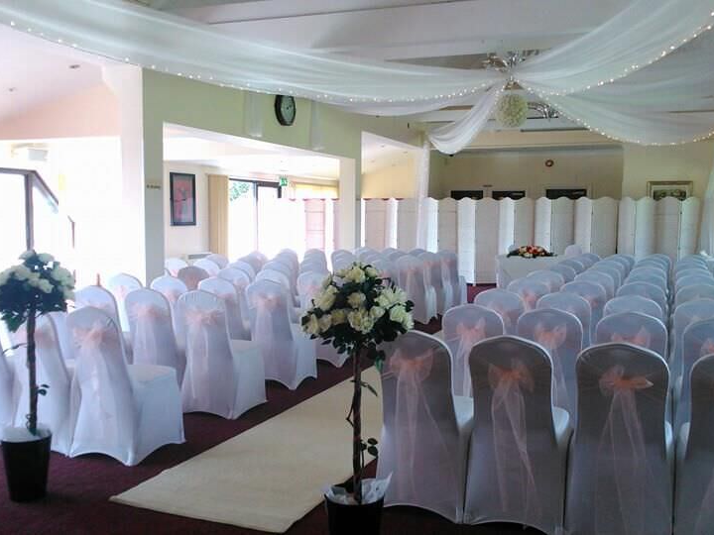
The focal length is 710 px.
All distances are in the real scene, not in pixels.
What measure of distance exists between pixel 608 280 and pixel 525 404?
3894 millimetres

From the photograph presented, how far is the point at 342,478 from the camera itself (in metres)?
4.32

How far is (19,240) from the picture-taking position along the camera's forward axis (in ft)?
43.1

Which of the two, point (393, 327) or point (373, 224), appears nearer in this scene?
point (393, 327)

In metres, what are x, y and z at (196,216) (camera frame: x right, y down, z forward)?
(-3.51, -1.12, 15.88)

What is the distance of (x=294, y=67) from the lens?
5369mm

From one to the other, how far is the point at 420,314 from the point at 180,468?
6238 millimetres

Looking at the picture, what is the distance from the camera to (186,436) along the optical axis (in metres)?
5.21

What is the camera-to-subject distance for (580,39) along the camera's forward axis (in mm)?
5079

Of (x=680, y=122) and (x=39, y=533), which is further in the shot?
(x=680, y=122)

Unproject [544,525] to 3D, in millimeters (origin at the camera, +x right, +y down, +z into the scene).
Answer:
(934, 1283, 3501)

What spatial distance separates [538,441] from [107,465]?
2.73 m

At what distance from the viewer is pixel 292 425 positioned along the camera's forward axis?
542 centimetres

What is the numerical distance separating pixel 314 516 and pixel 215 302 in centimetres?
225

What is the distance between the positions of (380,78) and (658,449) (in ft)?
12.4

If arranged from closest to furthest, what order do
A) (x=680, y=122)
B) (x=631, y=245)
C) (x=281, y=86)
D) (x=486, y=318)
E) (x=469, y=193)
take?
(x=486, y=318), (x=281, y=86), (x=680, y=122), (x=631, y=245), (x=469, y=193)

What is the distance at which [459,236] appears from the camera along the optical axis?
15.8 meters

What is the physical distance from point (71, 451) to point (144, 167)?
4.47m

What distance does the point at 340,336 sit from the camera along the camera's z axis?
10.4 feet

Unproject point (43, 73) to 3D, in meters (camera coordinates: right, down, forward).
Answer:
(-3.78, -2.34, 8.80)

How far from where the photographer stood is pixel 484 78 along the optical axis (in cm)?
622

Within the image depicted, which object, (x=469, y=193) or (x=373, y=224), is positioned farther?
(x=469, y=193)

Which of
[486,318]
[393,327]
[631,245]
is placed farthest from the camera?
[631,245]
